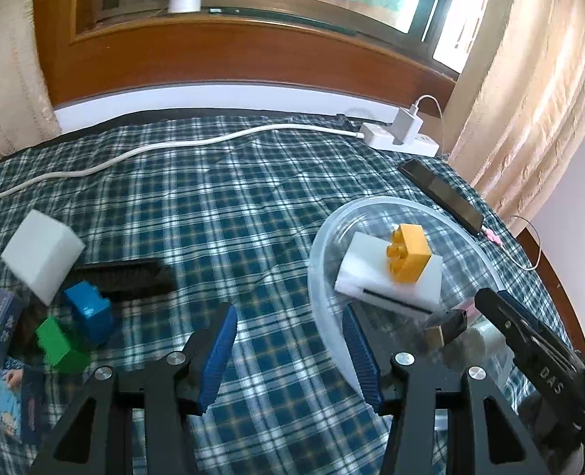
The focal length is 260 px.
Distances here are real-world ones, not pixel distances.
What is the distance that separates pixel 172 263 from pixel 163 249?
16mm

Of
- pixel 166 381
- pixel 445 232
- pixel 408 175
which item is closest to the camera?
pixel 166 381

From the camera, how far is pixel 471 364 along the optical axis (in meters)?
0.170

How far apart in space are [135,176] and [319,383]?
0.883 feet

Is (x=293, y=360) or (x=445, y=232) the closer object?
(x=293, y=360)

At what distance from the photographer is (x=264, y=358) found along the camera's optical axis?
6.34 inches

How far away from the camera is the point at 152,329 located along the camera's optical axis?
15.3cm

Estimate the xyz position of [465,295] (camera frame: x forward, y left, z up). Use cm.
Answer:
(23.7, -19.4, -6.4)

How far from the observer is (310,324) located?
0.184 meters

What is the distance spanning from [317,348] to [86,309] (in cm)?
16.0

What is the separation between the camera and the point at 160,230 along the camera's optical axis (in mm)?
210

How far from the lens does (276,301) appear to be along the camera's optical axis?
0.191 meters

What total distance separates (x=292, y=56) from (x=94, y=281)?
421mm

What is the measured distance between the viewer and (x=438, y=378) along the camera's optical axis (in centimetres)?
6.5

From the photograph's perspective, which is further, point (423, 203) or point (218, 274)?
point (423, 203)

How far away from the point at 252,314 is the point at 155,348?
0.074m

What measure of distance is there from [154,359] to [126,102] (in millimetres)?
391

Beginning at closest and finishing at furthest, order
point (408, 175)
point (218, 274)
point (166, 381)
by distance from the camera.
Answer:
1. point (166, 381)
2. point (218, 274)
3. point (408, 175)

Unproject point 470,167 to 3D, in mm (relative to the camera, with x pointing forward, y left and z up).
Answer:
(551, -475, 187)

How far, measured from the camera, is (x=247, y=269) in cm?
20.6

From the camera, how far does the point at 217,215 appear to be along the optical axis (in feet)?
0.777

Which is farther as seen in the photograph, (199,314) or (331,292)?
(331,292)

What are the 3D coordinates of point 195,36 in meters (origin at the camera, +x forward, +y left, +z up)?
(0.278, 0.142, 0.299)
